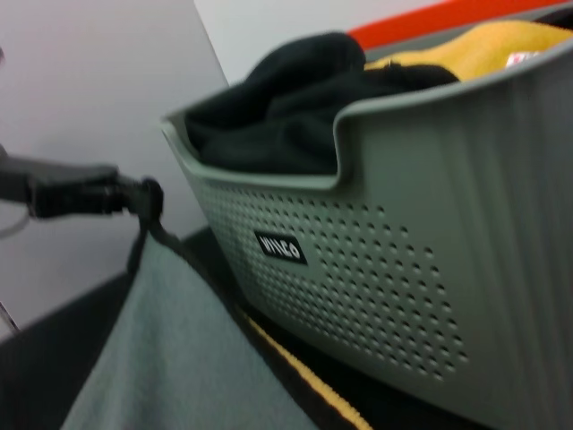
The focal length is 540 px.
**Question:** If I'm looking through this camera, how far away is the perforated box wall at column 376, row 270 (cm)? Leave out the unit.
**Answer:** 28.1

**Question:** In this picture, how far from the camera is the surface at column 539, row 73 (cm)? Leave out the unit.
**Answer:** 18.9

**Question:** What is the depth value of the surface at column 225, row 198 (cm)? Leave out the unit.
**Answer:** 39.5

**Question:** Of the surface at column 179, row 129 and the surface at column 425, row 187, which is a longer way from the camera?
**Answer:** surface at column 179, row 129

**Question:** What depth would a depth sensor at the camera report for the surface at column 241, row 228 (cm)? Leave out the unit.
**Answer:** 39.8

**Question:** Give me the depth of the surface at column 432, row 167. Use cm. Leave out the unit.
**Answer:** 21.8

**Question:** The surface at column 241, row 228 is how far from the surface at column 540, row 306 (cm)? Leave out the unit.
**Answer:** 22.1

